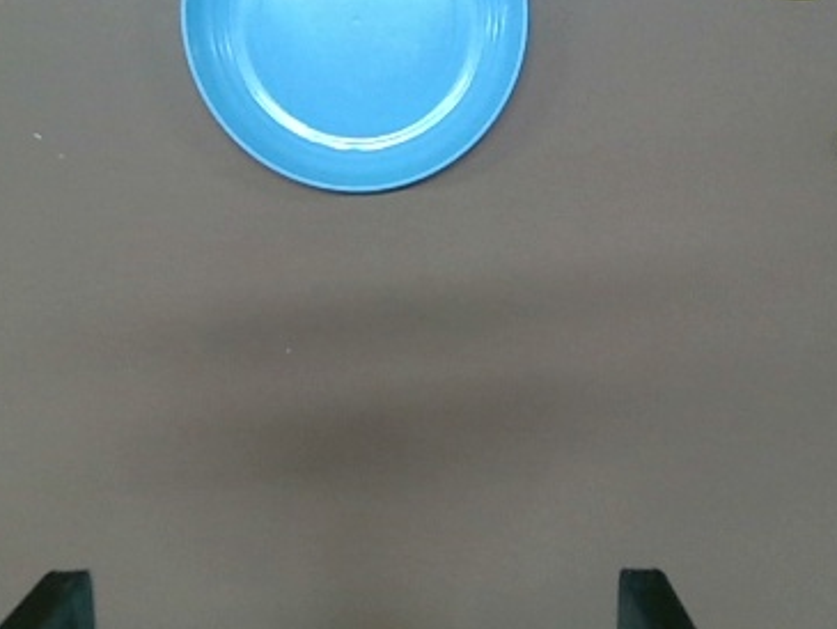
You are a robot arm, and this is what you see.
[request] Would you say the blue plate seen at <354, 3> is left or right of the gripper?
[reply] left
